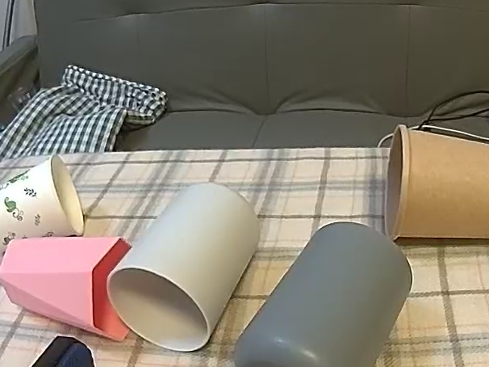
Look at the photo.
Input: Pulled directly away from the camera, would the brown paper cup at <449, 187> lead the way ahead of the dark grey cylindrical cup at <310, 348>? Return JSON.
Output: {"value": "yes"}
Input: Which side edge of the image is the dark grey cylindrical cup at <310, 348> not nearer to than the brown paper cup at <449, 187>, left or right? Return JSON.
Output: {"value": "right"}
Input: To bring the white cup at <211, 216> toward the dark grey cylindrical cup at <310, 348>, should the gripper drag it rightward in the image? Return JSON.
Output: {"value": "yes"}
Input: Sweeping a sheet leftward across the whole view, which ends up covered first: the white cup at <211, 216> or the brown paper cup at <449, 187>? Return JSON.
Output: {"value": "the brown paper cup"}
Input: Which of the dark grey cylindrical cup at <310, 348> or the brown paper cup at <449, 187> leaves more empty space between itself and the top of the image? Return JSON.
Output: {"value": "the dark grey cylindrical cup"}
